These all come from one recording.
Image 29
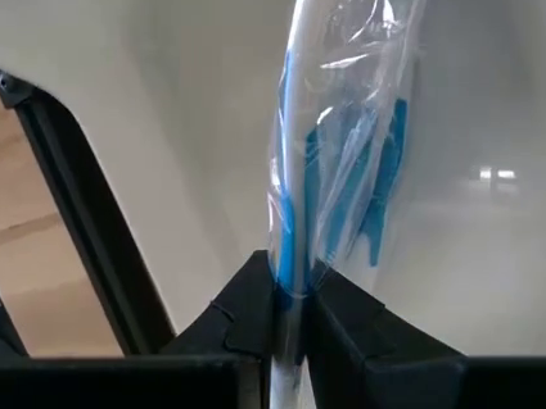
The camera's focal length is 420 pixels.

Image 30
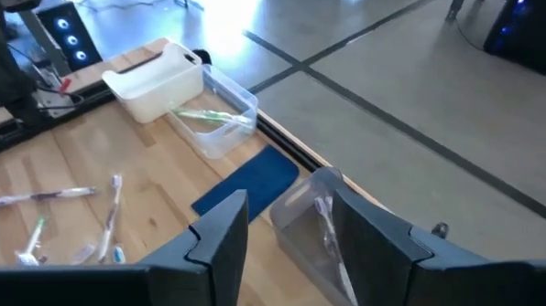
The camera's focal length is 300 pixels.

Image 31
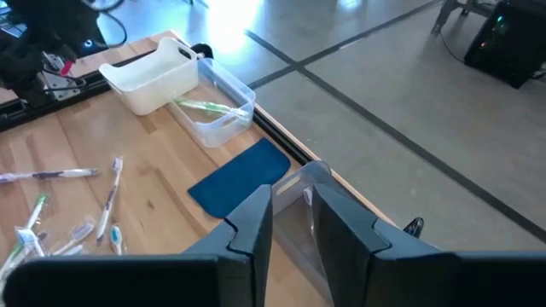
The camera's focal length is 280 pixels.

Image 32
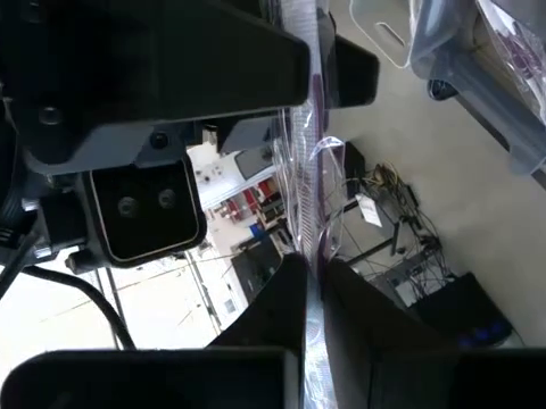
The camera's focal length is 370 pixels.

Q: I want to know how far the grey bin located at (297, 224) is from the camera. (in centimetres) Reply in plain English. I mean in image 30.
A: Looking through the camera, the grey bin located at (297, 224) is about 49.6 cm away.
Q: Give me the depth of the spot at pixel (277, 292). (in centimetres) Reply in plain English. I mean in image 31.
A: The distance between the lens and the spot at pixel (277, 292) is 41.7 cm.
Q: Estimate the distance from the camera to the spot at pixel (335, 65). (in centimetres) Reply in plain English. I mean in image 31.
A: The distance from the camera to the spot at pixel (335, 65) is 224.0 cm.
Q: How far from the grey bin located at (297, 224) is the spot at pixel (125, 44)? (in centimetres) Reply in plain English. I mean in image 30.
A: The actual distance between the spot at pixel (125, 44) and the grey bin located at (297, 224) is close to 264.8 cm.
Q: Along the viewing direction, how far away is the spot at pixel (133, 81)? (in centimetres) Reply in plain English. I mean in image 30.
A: The distance from the camera to the spot at pixel (133, 81) is 70.4 cm.
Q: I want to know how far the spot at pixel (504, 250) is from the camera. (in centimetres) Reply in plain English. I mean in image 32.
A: The distance between the lens and the spot at pixel (504, 250) is 204.5 cm.
